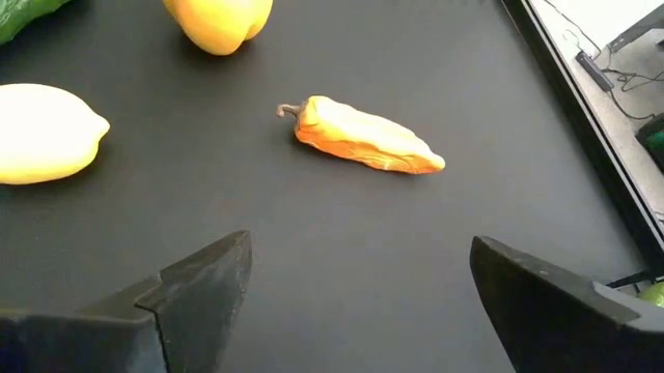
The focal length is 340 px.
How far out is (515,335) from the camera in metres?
0.09

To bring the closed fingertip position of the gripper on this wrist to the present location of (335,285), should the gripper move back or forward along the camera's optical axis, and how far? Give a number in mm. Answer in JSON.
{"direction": "forward", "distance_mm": 126}

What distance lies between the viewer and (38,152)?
0.572 ft

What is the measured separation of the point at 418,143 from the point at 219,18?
172 millimetres

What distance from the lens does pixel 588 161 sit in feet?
1.21

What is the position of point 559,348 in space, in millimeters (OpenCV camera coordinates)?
(48, 34, 71)

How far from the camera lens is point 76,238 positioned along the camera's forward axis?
19.9 cm

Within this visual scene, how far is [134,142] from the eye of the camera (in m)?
0.23

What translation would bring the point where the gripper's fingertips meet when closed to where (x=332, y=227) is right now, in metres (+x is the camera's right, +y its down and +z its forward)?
(-0.012, 0.011, 0.142)

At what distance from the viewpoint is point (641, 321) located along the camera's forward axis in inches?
2.30

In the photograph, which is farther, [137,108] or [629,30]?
[629,30]

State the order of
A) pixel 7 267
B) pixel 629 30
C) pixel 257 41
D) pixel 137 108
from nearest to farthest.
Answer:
1. pixel 7 267
2. pixel 137 108
3. pixel 257 41
4. pixel 629 30

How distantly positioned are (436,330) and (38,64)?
33.6 cm

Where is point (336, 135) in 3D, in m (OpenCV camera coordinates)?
(0.001, -0.039, 0.249)

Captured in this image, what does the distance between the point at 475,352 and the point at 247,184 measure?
0.683 feet

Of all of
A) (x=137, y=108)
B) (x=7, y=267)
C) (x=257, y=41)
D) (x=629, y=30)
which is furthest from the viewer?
(x=629, y=30)

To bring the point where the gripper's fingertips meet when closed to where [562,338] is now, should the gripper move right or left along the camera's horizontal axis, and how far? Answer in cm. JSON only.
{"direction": "right", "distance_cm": 3.7}

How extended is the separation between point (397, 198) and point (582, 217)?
0.674 ft

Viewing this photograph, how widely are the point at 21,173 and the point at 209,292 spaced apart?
17.3 cm

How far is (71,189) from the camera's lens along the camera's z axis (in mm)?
208

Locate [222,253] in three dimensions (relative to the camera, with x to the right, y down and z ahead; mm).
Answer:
(-28, 16, 85)

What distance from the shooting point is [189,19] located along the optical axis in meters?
0.23

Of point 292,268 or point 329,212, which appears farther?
point 329,212

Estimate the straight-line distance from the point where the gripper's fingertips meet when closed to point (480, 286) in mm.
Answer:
36

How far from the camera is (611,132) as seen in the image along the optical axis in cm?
188.9

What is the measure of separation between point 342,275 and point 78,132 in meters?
0.18

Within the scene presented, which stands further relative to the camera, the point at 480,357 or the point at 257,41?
the point at 257,41
